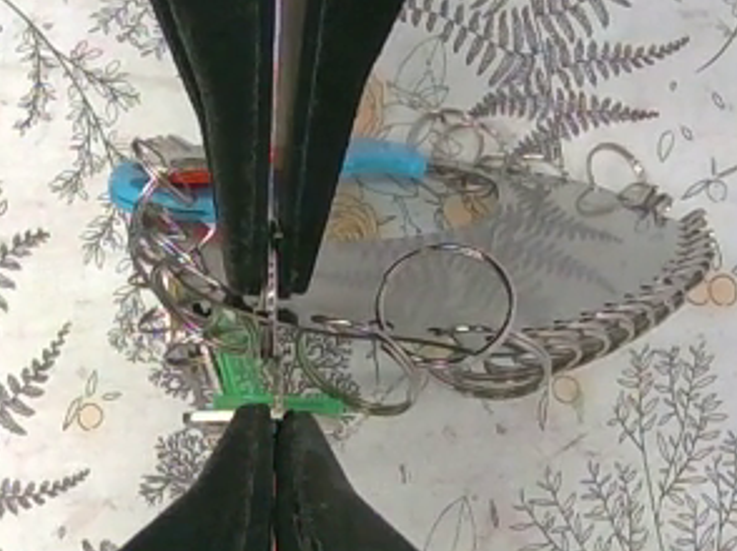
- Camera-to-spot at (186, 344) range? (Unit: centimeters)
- About 27.7 centimetres.
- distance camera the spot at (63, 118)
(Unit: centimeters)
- About 29.1 centimetres.
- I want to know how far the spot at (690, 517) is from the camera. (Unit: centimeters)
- About 29.0 centimetres.
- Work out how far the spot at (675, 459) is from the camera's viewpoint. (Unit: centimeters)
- About 29.3 centimetres.
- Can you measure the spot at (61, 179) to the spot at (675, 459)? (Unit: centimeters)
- About 19.9 centimetres.
